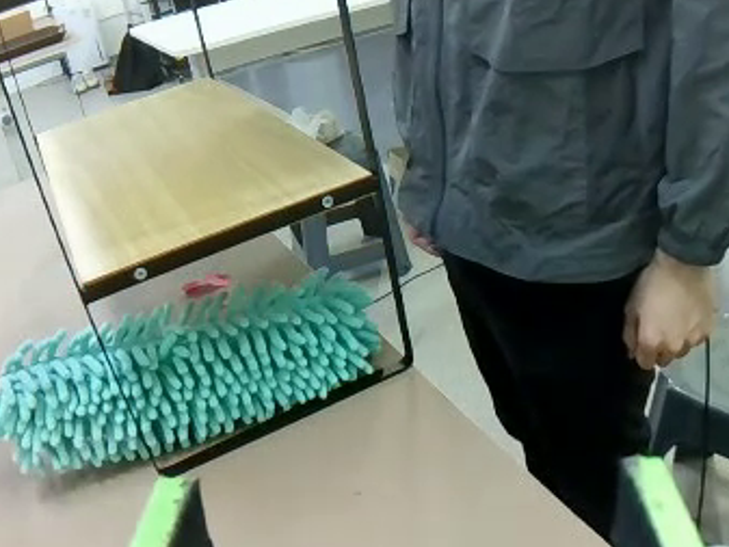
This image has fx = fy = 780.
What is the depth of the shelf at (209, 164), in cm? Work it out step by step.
True span ≈ 20.3 cm
Edges: (57, 222), (302, 130)
Span in the image = √((302 - 57)² + (222 - 130)²) = 262 px
Depth = focal length · true span / span in the image = 780 · 20.3 / 262 = 60.4 cm
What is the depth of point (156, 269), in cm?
46.4
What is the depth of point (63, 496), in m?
0.518
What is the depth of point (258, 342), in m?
0.561
